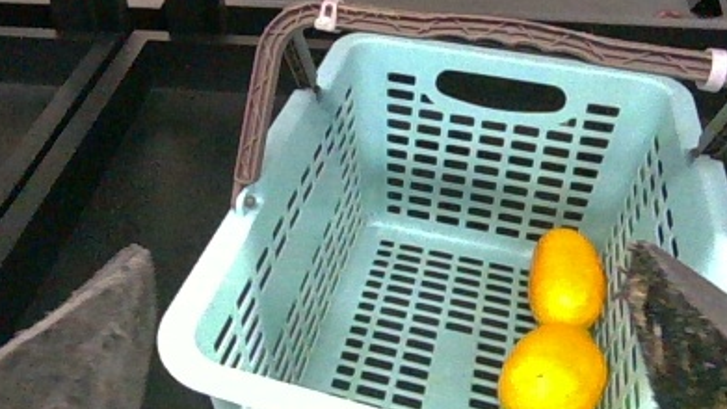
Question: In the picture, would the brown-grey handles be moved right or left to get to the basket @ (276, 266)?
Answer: left

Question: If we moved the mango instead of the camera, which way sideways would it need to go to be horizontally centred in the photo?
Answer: left

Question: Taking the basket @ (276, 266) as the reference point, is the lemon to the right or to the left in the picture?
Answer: right

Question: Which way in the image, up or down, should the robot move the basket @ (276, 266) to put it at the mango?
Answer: down

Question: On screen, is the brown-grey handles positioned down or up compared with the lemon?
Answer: up

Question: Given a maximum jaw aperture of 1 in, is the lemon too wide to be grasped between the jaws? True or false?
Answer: true

